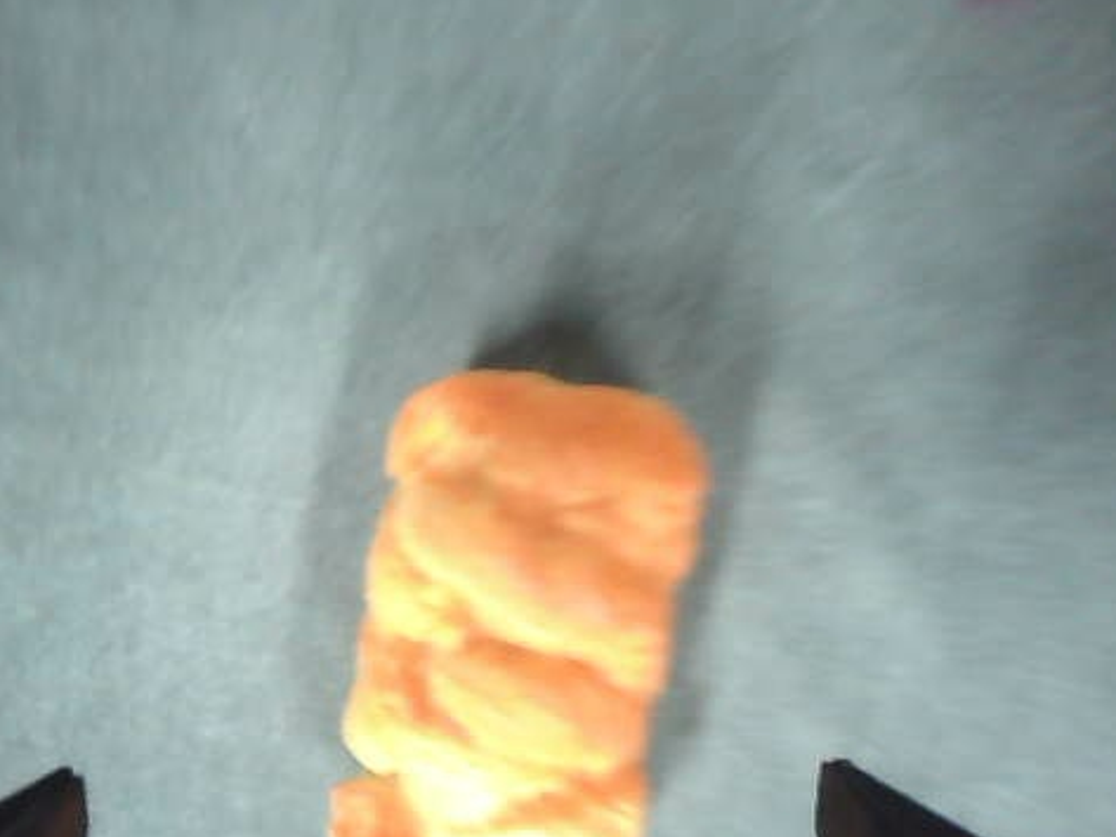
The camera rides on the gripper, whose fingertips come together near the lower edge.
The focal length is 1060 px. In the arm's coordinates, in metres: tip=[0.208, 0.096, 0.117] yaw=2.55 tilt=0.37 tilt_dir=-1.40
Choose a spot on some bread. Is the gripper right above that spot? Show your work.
Bread: at (515, 666)
Spot straight below the gripper: (550, 679)
Offset right in the picture ≈ -0.006 m
Offset up in the picture ≈ 0.002 m
Picture right, in the arm's axes = (cos(yaw), sin(yaw)) = (cos(2.55), sin(2.55)) = (-0.830, 0.558)
Picture up, in the arm's axes = (-sin(yaw), cos(yaw)) = (-0.558, -0.830)
Move = offset right × picture right + offset up × picture up = -0.006 × (-0.830, 0.558) + 0.002 × (-0.558, -0.830) = (0.004, -0.005) m
Goal = tip + move = (0.208, 0.096) + (0.004, -0.005) = (0.212, 0.091) m
Length of the move = √(0.004² + (-0.005)²) = 0.006 m
Lined up (within 0.02 m)? 0.006 < 0.02, so yes
